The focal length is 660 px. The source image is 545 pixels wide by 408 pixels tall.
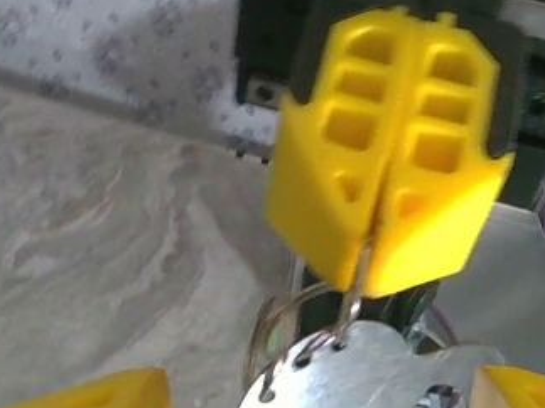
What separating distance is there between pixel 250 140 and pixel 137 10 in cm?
20.0

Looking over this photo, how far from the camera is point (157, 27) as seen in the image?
738mm

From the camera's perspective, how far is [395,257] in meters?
0.129

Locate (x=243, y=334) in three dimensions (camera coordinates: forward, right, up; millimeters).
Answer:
(529, -22, -102)

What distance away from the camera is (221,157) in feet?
2.347

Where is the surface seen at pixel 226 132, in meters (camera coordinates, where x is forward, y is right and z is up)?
(0.806, -0.054, 0.088)

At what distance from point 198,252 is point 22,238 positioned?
0.471ft

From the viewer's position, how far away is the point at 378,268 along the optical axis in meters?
0.128

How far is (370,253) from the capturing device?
0.128 metres

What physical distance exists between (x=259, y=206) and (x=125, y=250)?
0.150 meters

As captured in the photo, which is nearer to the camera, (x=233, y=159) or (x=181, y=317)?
(x=181, y=317)

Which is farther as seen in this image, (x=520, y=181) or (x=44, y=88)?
(x=44, y=88)

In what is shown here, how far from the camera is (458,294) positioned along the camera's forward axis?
631mm

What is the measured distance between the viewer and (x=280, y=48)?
0.192m

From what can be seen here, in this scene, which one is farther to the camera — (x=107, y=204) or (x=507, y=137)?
(x=107, y=204)

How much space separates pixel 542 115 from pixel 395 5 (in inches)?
2.35

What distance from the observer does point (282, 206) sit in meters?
0.145
